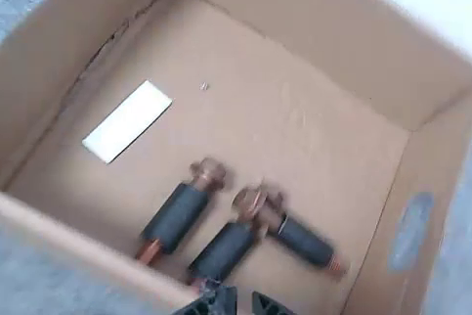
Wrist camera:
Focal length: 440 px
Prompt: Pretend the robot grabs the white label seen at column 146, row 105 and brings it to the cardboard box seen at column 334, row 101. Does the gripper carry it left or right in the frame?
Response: right

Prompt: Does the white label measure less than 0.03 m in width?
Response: Yes

